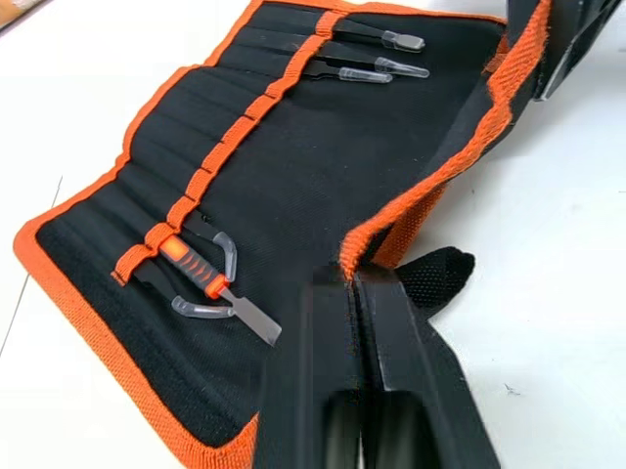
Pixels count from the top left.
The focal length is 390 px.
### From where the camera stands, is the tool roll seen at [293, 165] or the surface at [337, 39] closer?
tool roll seen at [293, 165]

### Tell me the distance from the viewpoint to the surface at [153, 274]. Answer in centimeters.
16.7

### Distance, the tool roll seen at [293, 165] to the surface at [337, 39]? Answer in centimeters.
8.5

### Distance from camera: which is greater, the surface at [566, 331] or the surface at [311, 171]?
surface at [311, 171]

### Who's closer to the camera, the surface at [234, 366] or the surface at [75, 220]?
surface at [234, 366]

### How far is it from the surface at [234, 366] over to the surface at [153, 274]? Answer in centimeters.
5.8

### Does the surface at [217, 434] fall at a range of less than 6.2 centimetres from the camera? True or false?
False

